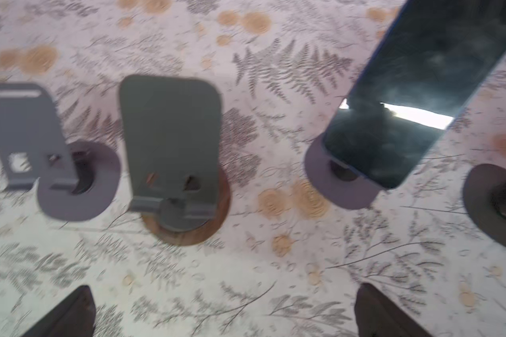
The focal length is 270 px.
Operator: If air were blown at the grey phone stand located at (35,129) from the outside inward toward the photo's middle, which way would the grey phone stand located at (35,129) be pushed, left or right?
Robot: right
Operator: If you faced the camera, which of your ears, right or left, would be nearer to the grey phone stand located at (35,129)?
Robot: right
